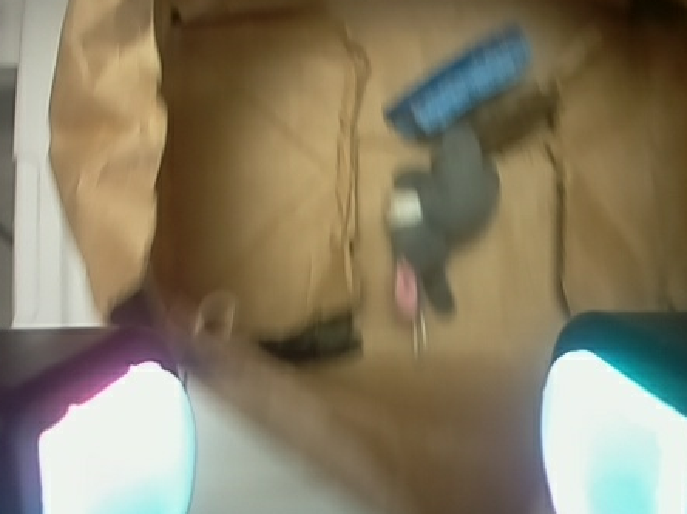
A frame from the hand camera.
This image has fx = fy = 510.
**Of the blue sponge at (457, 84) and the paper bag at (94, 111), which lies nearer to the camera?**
In this photo, of the blue sponge at (457, 84) and the paper bag at (94, 111), the one closer to the camera is the paper bag.

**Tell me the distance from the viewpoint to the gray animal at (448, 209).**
Seen from the camera, the gray animal at (448, 209) lies at a depth of 22.0 cm.

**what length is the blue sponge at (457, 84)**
End to end, the blue sponge at (457, 84) spans about 7.4 cm.

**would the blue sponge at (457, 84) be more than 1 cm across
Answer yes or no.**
Yes.

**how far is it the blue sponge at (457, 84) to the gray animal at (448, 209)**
The real-world distance between the blue sponge at (457, 84) and the gray animal at (448, 209) is approximately 5.9 cm.

